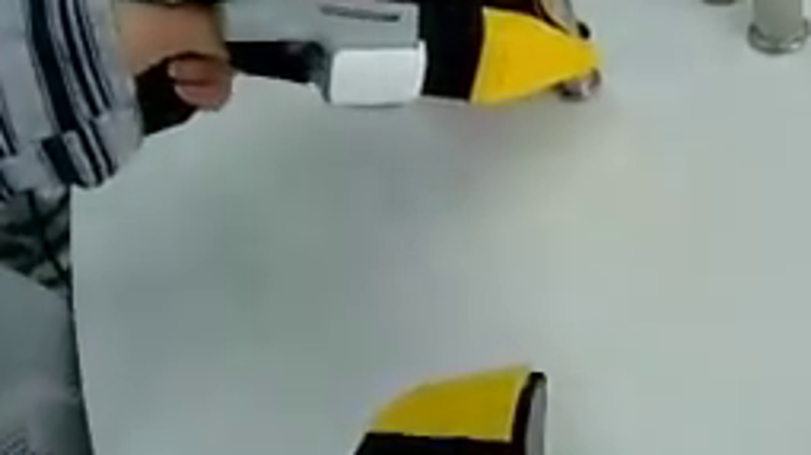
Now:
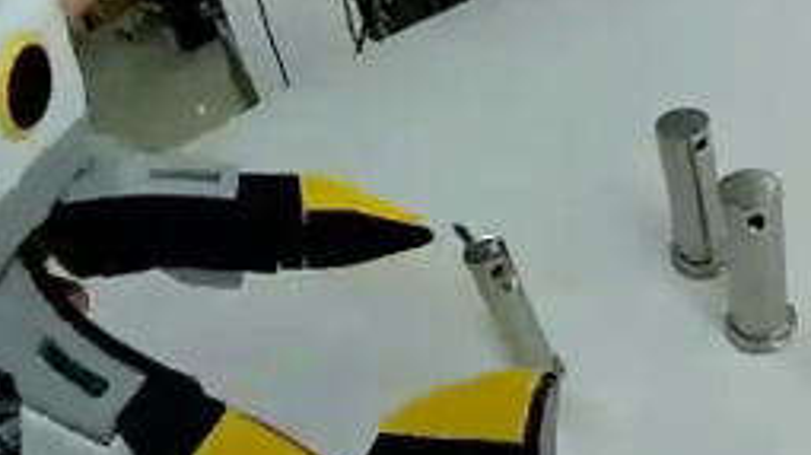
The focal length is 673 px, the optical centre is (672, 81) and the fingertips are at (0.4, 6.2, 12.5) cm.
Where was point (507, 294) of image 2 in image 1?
out of view
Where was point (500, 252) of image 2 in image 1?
out of view
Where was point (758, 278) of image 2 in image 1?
out of view
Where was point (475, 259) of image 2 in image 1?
out of view
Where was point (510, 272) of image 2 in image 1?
out of view
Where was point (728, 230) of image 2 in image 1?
out of view
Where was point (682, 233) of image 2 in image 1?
out of view
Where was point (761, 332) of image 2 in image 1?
[780, 33]
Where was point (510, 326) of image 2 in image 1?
[554, 10]
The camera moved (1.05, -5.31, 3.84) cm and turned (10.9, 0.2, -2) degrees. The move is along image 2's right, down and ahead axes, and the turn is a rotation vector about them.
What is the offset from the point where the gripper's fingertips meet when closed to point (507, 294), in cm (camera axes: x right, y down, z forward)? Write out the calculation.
Match in image 1: out of view, so can't triangulate
Depth ~ 18.9 cm
Right of the camera ~ -4.9 cm
Down from the camera ~ 6.3 cm
Offset = (right, down, depth) - fingertips = (-4.9, 6.3, 18.9) - (0.4, 6.2, 12.5) = (-5.3, 0.1, 6.4) cm
Between the fingers? no
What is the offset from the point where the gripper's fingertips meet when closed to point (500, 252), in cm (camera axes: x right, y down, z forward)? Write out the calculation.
Match in image 1: out of view, so can't triangulate
Depth ~ 18.9 cm
Right of the camera ~ -5.1 cm
Down from the camera ~ 5.1 cm
Offset = (right, down, depth) - fingertips = (-5.1, 5.1, 18.9) - (0.4, 6.2, 12.5) = (-5.5, -1.1, 6.4) cm
Between the fingers? no
